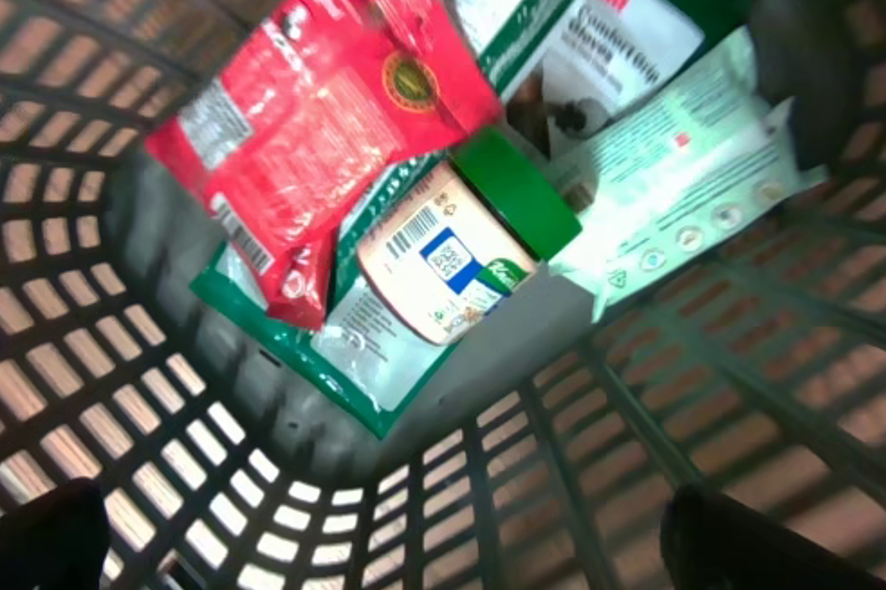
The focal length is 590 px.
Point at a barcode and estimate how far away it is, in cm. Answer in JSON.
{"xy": [417, 226], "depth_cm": 24.7}
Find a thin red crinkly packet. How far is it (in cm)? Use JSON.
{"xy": [345, 94], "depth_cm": 26.2}
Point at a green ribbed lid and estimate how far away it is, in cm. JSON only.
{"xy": [489, 161], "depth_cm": 23.7}
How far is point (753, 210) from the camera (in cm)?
26.6
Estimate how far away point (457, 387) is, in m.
0.32
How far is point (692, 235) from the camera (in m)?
0.27
